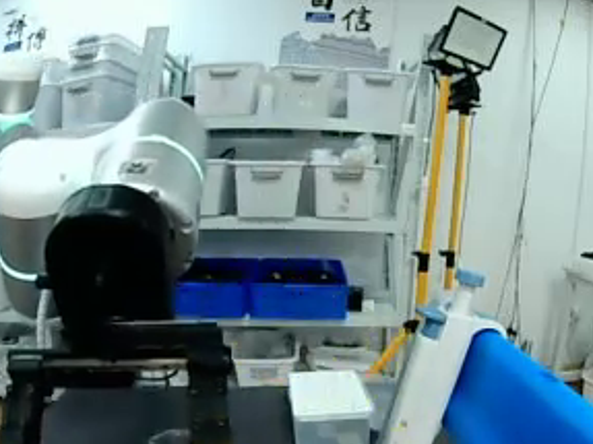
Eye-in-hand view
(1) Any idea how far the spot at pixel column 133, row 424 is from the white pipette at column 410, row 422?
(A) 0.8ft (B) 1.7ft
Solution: B
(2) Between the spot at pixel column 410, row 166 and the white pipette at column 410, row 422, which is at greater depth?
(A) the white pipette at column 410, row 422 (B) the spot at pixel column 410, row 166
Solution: B
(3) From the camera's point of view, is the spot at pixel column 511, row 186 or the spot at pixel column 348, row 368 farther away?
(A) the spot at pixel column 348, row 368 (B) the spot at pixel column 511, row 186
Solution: B
